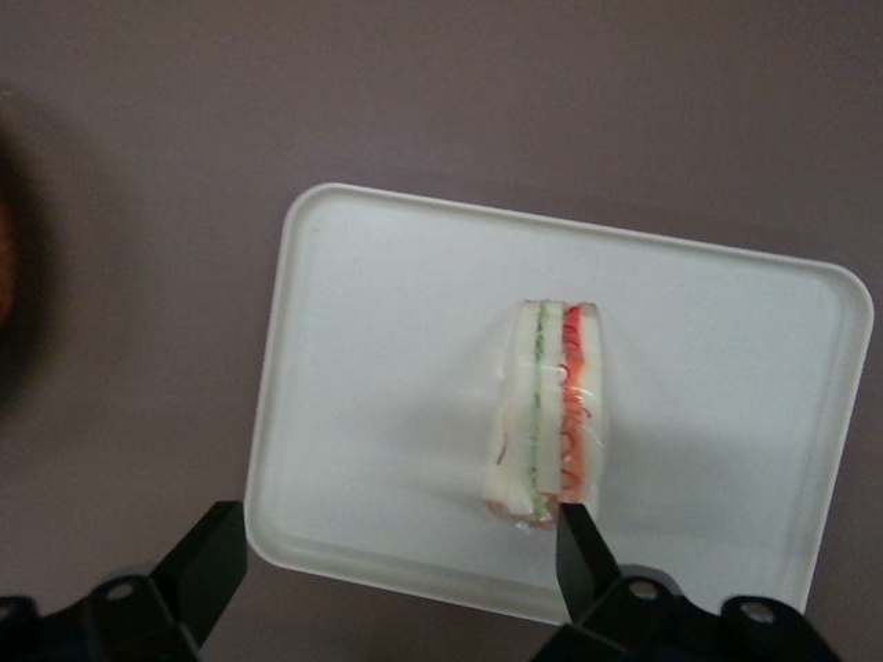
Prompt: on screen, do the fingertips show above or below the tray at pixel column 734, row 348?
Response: below

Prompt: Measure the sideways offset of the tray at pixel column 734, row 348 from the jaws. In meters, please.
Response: 0.201 m right

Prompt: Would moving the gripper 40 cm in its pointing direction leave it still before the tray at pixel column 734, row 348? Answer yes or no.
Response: no

